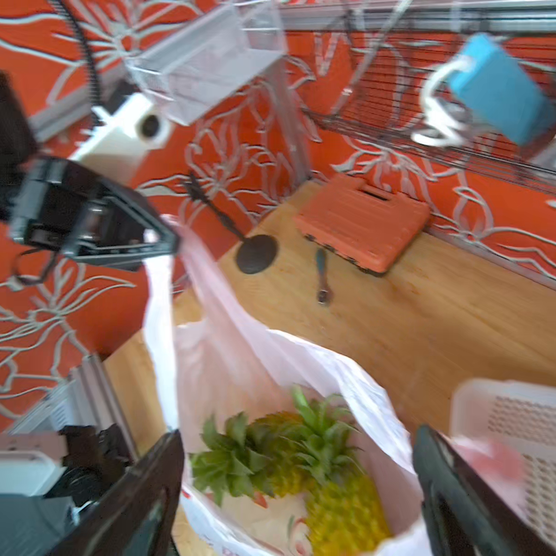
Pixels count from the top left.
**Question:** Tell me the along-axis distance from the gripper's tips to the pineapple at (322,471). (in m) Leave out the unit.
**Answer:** 0.158

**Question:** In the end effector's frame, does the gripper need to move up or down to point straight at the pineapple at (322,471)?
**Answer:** down

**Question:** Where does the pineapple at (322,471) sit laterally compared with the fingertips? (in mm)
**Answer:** 23 right

